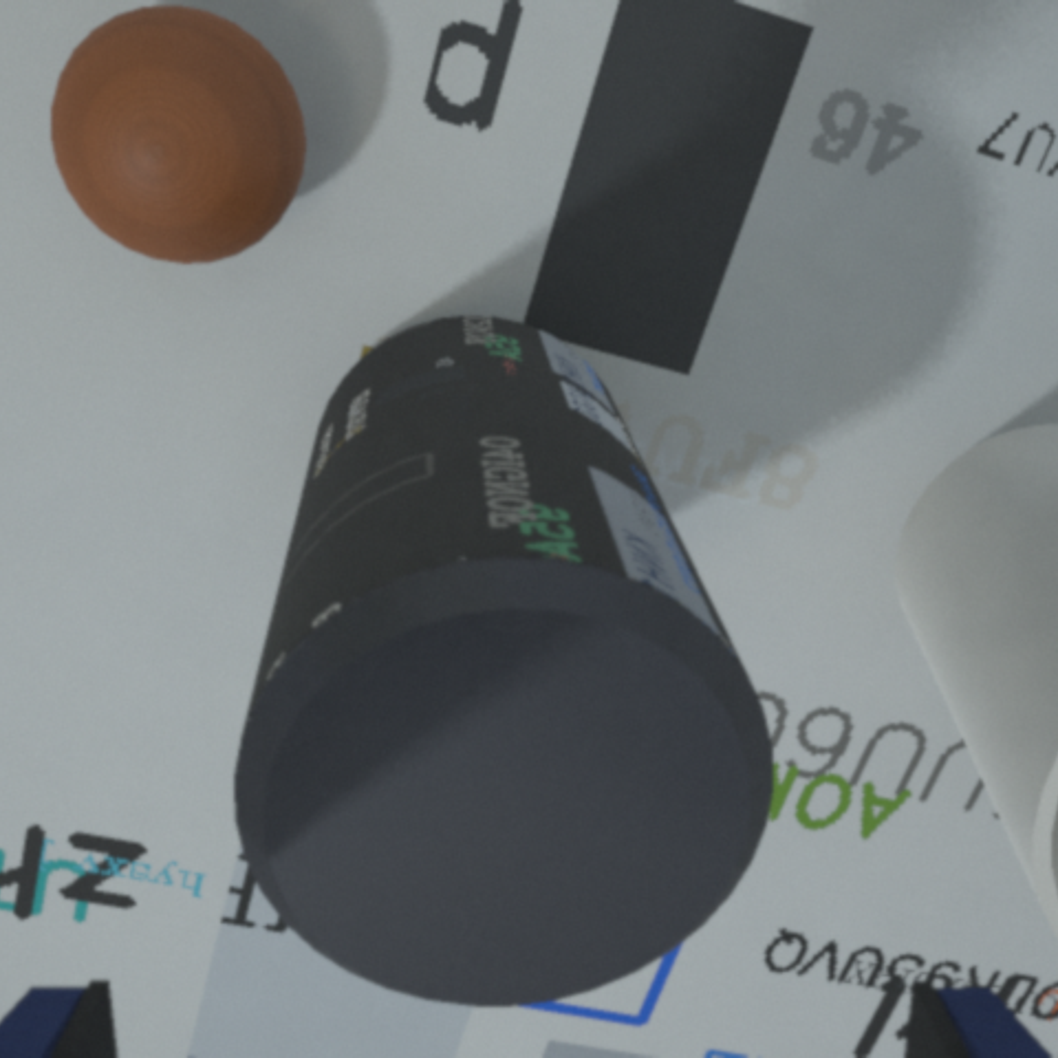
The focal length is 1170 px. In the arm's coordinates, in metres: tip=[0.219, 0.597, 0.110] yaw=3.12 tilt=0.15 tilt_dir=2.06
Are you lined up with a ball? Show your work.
Ball: at (177, 133)
Spot straight below the gripper: (496, 864)
Error right in the image ~ -0.044 m
Error up in the image ~ 0.077 m
Image right, in the arm's axes = (cos(yaw), sin(yaw)) = (cos(3.12), sin(3.12)) = (-1.000, 0.022)
Image up, in the arm's axes = (-sin(yaw), cos(yaw)) = (-0.022, -1.000)
Move = error right * image right + error up * image up = -0.044 * (-1.000, 0.022) + 0.077 * (-0.022, -1.000) = (0.042, -0.078) m
Goal = tip + move = (0.219, 0.597) + (0.042, -0.078) = (0.261, 0.519) m
Distance to move = sqrt(0.042**2 + (-0.078)**2) = 0.089 m
Lined up (within 0.02 m)? 0.089 >= 0.02, so no
